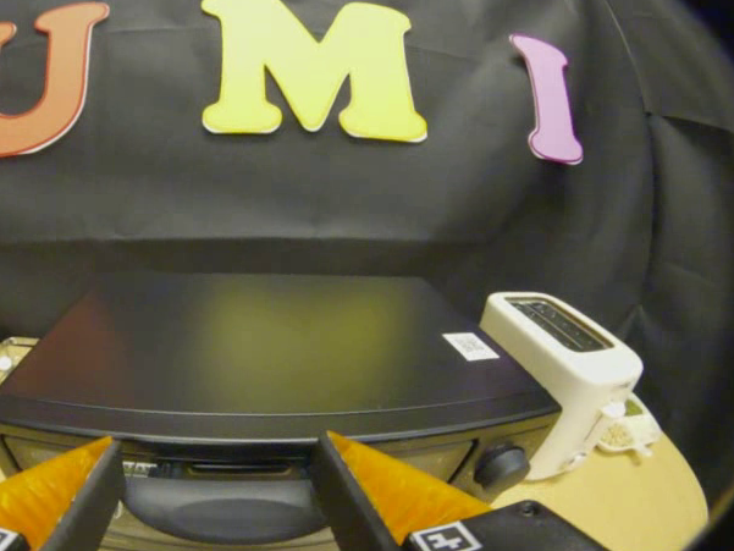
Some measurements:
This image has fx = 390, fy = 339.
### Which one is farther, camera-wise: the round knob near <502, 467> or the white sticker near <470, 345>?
It's the white sticker.

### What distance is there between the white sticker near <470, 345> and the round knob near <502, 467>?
103 millimetres or so.

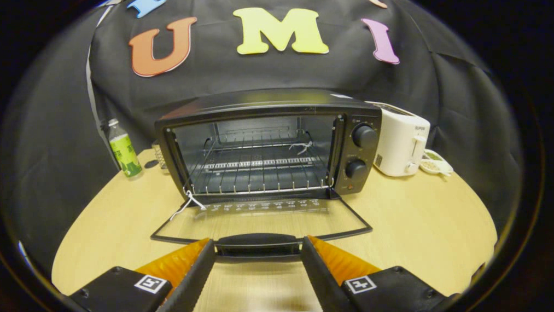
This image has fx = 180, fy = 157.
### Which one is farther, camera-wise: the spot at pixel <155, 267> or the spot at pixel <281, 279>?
It's the spot at pixel <281, 279>.

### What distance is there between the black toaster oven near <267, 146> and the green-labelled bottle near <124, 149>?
395 millimetres or so.

